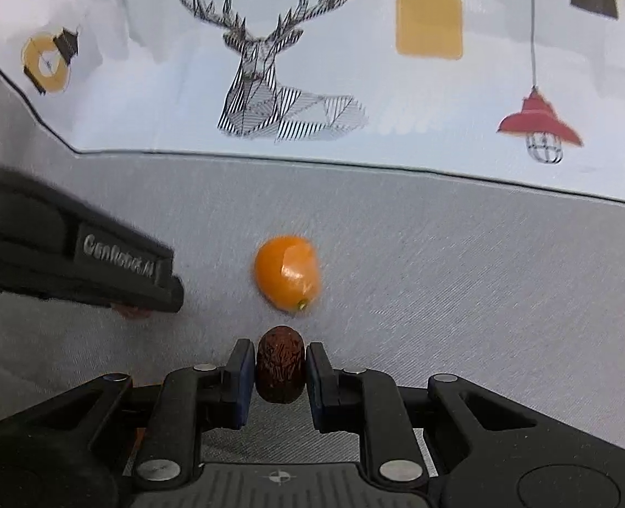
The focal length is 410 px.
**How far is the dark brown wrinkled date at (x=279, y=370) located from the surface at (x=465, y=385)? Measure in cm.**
I'd say 6.6 cm.

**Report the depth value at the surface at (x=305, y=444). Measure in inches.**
That's 6.9 in.

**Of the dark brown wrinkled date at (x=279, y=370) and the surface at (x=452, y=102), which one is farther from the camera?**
Looks like the surface at (x=452, y=102).

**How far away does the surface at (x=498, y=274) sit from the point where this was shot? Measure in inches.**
The surface at (x=498, y=274) sits about 8.9 in away.

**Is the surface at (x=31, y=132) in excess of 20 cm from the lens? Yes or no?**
Yes

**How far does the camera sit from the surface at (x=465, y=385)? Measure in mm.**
I'd estimate 90 mm.

